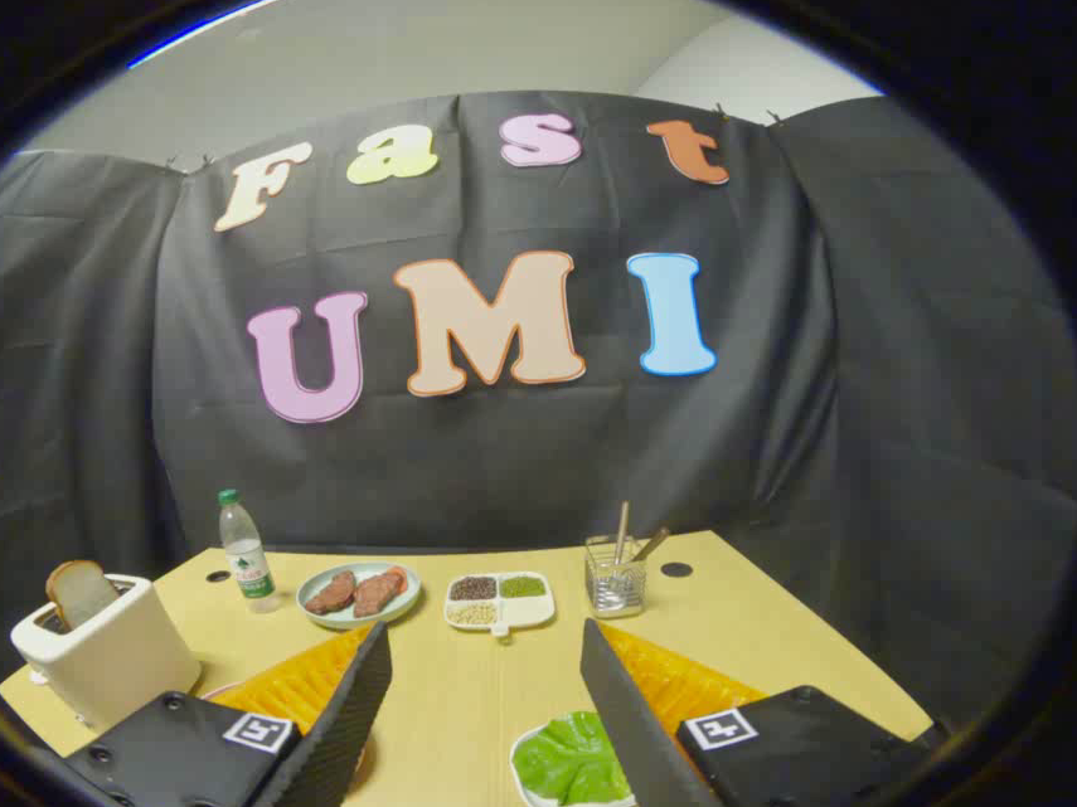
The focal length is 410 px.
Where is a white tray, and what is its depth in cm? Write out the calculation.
Position in the image: (523, 611)
Edges: (443, 606), (553, 602)
Apparent span = sqrt((553 - 443)^2 + (606 - 602)^2) = 110 px
Real span ≈ 16.6 cm
Depth = focal length * real span / apparent span = 410 * 16.6 / 110 = 61.9 cm
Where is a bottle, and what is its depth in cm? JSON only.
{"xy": [238, 533], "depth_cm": 55.0}
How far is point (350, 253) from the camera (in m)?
0.774
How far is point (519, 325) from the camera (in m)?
0.808
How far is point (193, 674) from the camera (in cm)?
34.0
